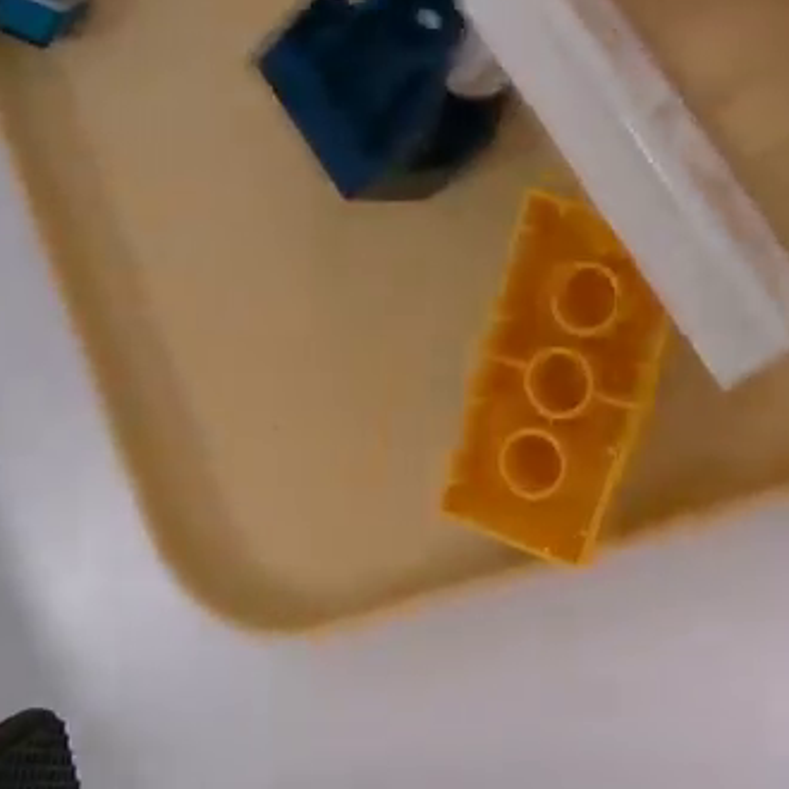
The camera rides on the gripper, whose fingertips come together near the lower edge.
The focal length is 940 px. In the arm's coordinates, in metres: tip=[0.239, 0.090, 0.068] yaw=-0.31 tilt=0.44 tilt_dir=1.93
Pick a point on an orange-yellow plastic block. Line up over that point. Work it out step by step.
Orange-yellow plastic block: pixel (560, 374)
Going straight down, the gripper lands at: (658, 540)
Error right in the picture ≈ -0.017 m
Error up in the picture ≈ 0.033 m
Picture right, in the arm's axes = (cos(yaw), sin(yaw)) = (cos(-0.31), sin(-0.31)) = (0.952, -0.305)
Picture up, in the arm's axes = (-sin(yaw), cos(yaw)) = (0.305, 0.952)
Move = error right · picture right + error up · picture up = -0.017 · (0.952, -0.305) + 0.033 · (0.305, 0.952) = (-0.006, 0.037) m
Goal = tip + move = (0.239, 0.090) + (-0.006, 0.037) = (0.233, 0.127) m
Length of the move = √((-0.006)² + 0.037²) = 0.037 m
Lined up before the move (within 0.02 m)? 0.037 ≥ 0.02, so no
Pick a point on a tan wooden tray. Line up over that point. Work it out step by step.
Tan wooden tray: pixel (190, 531)
Going straight down, the gripper lands at: (658, 540)
Error right in the picture ≈ -0.112 m
Error up in the picture ≈ -0.005 m
Picture right, in the arm's axes = (cos(yaw), sin(yaw)) = (cos(-0.31), sin(-0.31)) = (0.952, -0.305)
Picture up, in the arm's axes = (-sin(yaw), cos(yaw)) = (0.305, 0.952)
Move = error right · picture right + error up · picture up = -0.112 · (0.952, -0.305) + (-0.005) · (0.305, 0.952) = (-0.108, 0.029) m
Goal = tip + move = (0.239, 0.090) + (-0.108, 0.029) = (0.131, 0.119) m
Length of the move = √((-0.108)² + 0.029²) = 0.112 m
Lined up before the move (within 0.02 m)? 0.112 ≥ 0.02, so no
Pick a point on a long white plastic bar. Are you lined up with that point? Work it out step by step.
Long white plastic bar: pixel (620, 127)
Going straight down, the gripper lands at: (658, 540)
Error right in the picture ≈ -0.002 m
Error up in the picture ≈ 0.074 m
Picture right, in the arm's axes = (cos(yaw), sin(yaw)) = (cos(-0.31), sin(-0.31)) = (0.952, -0.305)
Picture up, in the arm's axes = (-sin(yaw), cos(yaw)) = (0.305, 0.952)
Move = error right · picture right + error up · picture up = -0.002 · (0.952, -0.305) + 0.074 · (0.305, 0.952) = (0.021, 0.071) m
Goal = tip + move = (0.239, 0.090) + (0.021, 0.071) = (0.260, 0.161) m
Length of the move = √(0.021² + 0.071²) = 0.074 m
Lined up (within 0.02 m)? 0.074 ≥ 0.02, so no
